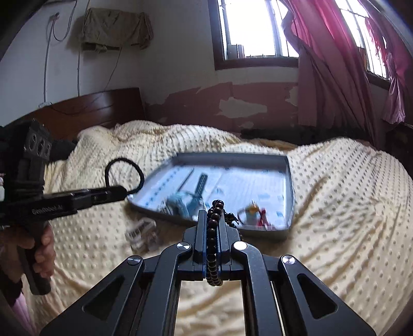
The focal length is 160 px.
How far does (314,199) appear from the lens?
269 mm

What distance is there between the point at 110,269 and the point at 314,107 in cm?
118.2

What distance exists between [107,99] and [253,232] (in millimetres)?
1511

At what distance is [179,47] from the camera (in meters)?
1.068

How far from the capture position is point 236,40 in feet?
3.100

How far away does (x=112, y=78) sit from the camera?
43.00 inches

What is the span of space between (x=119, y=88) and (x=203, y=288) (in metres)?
1.653

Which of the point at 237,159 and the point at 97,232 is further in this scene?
the point at 237,159

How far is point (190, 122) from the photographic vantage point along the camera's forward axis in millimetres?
1367

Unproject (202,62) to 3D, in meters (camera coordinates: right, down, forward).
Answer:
(-0.043, -0.922, 1.064)

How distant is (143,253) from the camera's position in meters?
0.231

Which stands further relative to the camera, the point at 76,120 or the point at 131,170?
the point at 76,120

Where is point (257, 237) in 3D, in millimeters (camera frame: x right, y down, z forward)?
(77, 97, 226)

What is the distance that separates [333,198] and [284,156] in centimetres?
17.3

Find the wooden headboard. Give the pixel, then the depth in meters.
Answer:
[103,106], 1.085 meters

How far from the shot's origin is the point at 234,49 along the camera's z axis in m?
0.958

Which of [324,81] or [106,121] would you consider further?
[106,121]

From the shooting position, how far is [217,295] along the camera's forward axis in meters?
0.155
